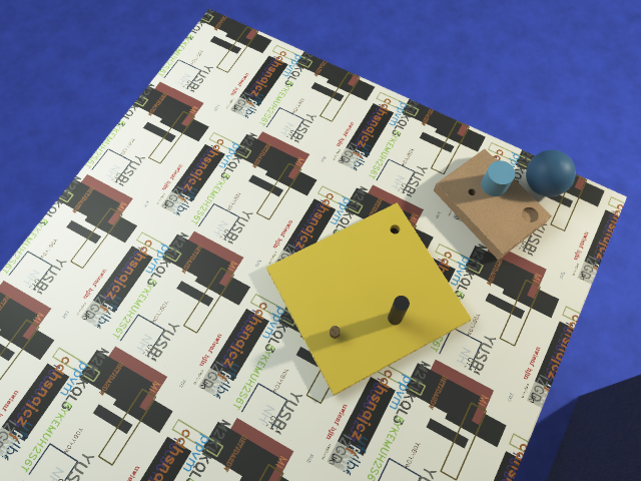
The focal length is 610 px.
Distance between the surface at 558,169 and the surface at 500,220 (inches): 3 in
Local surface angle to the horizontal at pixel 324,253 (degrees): 0°
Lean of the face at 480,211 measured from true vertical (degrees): 90°
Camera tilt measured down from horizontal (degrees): 68°
